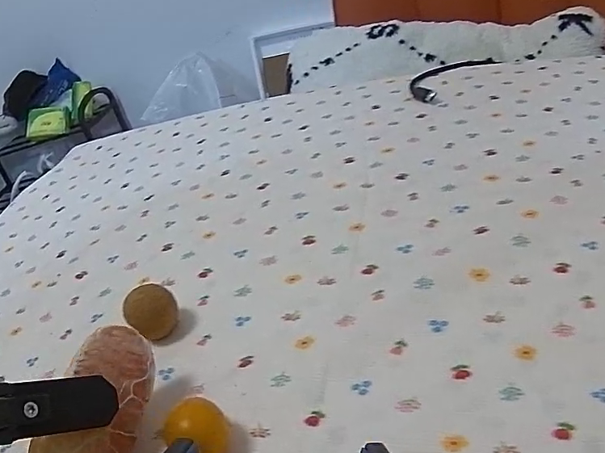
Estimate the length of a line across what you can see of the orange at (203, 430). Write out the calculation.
Actual span ≈ 2.3 cm
Edges: (171, 411), (227, 445)
Span in pixels = √((227 - 171)² + (445 - 411)²) = 66 px
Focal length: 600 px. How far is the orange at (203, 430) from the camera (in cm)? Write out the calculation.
Depth = focal length × actual span / span in pixels = 600 × 2.3 / 66 = 20.9 cm
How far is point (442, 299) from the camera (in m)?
0.25
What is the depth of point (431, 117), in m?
0.39
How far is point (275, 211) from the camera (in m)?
0.34
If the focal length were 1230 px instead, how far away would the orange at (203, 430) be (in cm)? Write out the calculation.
Depth = focal length × actual span / span in pixels = 1230 × 2.3 / 66 = 42.9 cm
